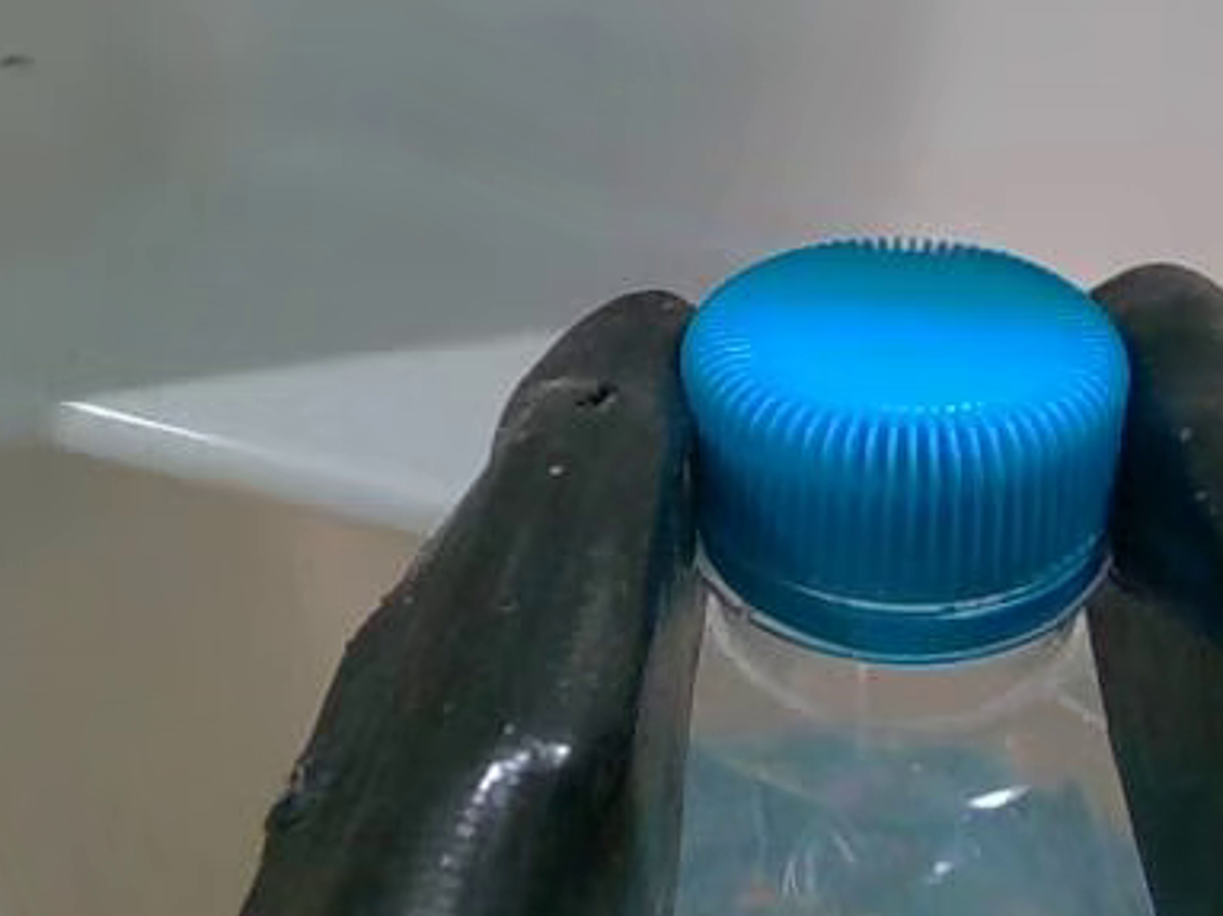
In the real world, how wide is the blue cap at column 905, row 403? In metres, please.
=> Approximately 0.026 m
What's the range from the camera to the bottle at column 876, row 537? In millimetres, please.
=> Approximately 75 mm
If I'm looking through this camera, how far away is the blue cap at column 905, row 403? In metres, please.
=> Approximately 0.076 m
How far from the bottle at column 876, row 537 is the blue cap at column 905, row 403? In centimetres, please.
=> Approximately 0.8 cm
